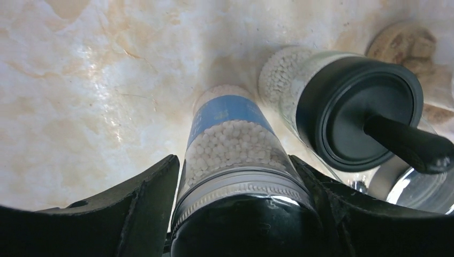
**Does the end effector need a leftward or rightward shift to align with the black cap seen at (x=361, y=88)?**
Right for the black cap seen at (x=361, y=88).

